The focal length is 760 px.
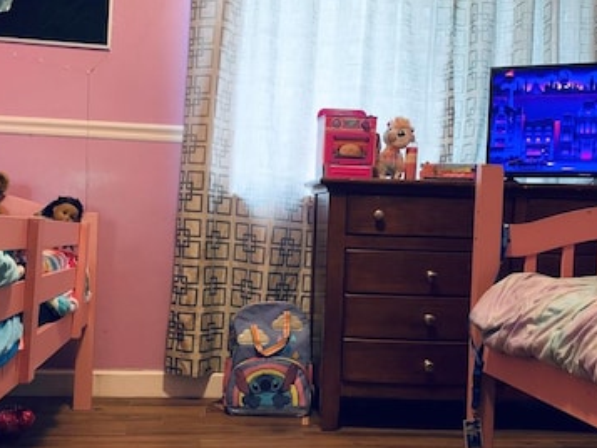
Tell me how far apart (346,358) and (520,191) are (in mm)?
742

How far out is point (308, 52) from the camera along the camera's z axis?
2721 mm

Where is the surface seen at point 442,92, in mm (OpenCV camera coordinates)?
(516, -469, 2787)

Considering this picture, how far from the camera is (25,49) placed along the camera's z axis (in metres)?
2.63

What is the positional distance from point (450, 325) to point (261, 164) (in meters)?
0.87

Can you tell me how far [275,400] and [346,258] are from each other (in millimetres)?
535

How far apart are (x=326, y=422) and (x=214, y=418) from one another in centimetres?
37

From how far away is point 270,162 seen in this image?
2706 millimetres

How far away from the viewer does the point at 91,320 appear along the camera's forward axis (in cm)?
251

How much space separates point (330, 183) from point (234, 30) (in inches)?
28.9

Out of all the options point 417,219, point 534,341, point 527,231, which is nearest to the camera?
point 534,341

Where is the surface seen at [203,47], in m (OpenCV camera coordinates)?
(-0.33, -0.60, 2.64)

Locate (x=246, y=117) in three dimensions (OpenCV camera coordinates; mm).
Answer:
(-185, -372, 2701)

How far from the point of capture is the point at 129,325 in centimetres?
269

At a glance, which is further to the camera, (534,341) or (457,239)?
(457,239)

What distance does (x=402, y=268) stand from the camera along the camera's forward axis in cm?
235

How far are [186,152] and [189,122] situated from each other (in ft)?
0.34

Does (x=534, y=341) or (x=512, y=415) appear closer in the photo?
(x=534, y=341)

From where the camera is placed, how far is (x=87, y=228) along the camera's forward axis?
2.33 meters

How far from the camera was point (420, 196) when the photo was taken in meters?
2.35

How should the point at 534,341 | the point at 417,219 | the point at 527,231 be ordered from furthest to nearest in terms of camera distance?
the point at 417,219 → the point at 527,231 → the point at 534,341

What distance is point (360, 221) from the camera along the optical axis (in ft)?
7.68
